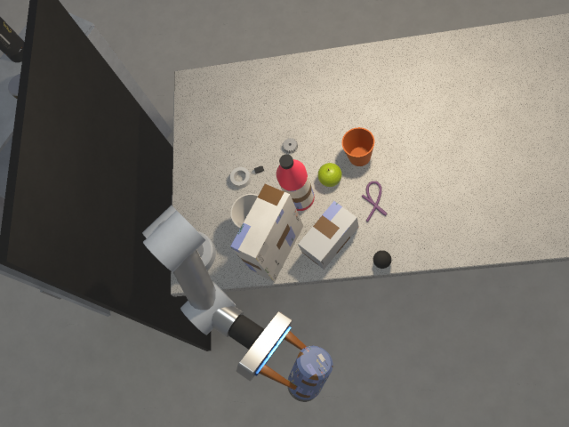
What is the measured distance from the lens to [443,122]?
4.855 feet

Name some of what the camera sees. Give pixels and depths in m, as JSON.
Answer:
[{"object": "ball", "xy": [382, 259], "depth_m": 1.344}, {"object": "box", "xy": [268, 232], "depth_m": 1.230}]

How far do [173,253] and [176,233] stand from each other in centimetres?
3.8

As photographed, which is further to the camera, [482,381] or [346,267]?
[482,381]

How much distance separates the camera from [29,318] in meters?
2.514

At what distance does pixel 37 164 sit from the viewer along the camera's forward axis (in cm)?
123.4

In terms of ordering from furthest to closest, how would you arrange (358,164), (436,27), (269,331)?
(436,27), (358,164), (269,331)

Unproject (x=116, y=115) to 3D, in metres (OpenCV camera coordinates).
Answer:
(-0.475, -0.277, 1.661)

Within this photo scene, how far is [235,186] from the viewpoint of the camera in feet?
4.978

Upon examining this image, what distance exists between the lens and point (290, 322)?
49.20 inches

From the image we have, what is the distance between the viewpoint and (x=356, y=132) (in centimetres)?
143.6

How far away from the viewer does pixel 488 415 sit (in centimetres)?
208.6

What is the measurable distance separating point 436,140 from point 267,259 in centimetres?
53.4

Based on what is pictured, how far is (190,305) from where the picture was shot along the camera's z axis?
1230 mm

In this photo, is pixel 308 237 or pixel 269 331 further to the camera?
pixel 308 237

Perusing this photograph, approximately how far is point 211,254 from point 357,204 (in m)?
0.379

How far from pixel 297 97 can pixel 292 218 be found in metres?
0.399

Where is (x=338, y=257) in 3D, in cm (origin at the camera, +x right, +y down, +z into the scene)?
(12.9, 10.5, 140.6)
